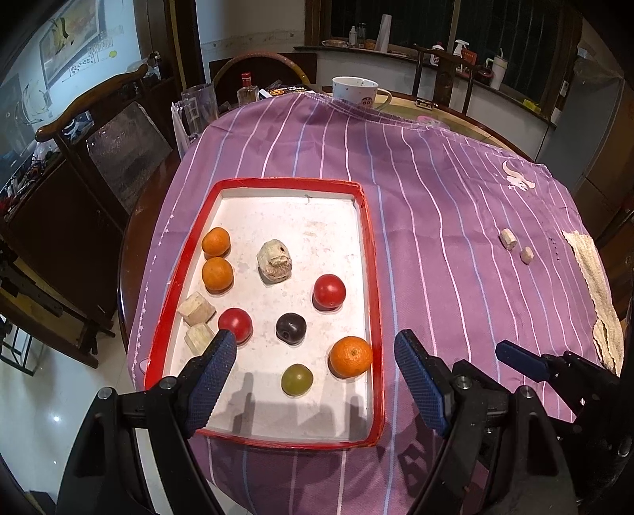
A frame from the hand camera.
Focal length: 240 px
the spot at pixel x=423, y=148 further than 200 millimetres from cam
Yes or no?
Yes
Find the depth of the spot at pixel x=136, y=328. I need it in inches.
9.3 inches
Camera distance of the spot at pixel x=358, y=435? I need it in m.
0.172 metres
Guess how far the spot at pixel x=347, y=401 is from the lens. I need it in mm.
190 millimetres
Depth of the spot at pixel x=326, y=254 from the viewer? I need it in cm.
27.7 centimetres
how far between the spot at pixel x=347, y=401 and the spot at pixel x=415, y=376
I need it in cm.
12.6 centimetres
